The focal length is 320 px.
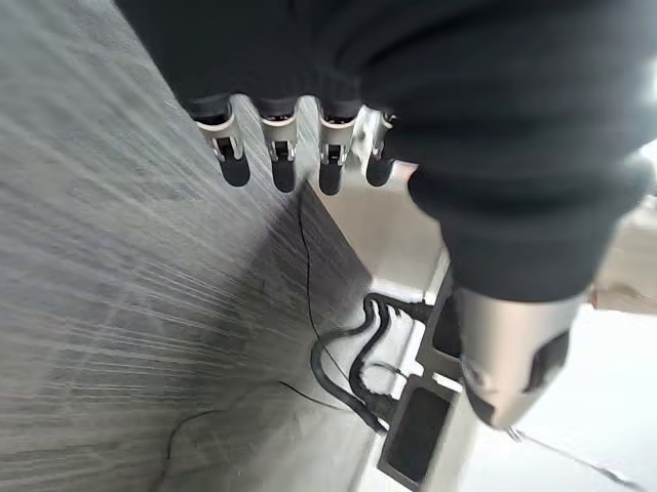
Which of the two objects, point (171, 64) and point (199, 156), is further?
point (199, 156)

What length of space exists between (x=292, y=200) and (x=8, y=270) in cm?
71.1

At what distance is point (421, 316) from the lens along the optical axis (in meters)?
1.048

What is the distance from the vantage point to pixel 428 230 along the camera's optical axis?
1.103 m

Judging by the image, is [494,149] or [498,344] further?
[498,344]

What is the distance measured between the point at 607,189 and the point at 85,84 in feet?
2.413

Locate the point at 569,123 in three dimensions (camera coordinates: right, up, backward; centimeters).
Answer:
(3.0, 1.8, -4.1)

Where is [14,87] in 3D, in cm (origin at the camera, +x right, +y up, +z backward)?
(-47.8, 26.4, -46.5)

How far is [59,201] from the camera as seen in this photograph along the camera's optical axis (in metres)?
0.559

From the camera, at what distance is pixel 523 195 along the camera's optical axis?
48mm

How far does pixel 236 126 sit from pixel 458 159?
0.110 metres

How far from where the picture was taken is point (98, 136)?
57.7 cm

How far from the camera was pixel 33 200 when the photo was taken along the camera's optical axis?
1.738ft

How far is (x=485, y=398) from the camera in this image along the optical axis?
0.086 metres

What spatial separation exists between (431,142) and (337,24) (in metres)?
0.023

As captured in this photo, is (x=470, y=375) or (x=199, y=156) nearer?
(x=470, y=375)

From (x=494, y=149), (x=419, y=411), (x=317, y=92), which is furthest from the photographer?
(x=419, y=411)

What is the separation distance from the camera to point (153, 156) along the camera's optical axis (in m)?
0.668

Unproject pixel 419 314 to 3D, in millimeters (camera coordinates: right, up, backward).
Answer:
(280, -167, -1054)

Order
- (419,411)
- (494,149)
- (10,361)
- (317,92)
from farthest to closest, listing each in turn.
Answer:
(419,411)
(10,361)
(317,92)
(494,149)

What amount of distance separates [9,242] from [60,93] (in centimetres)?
25.8

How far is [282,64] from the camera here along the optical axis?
0.060 meters
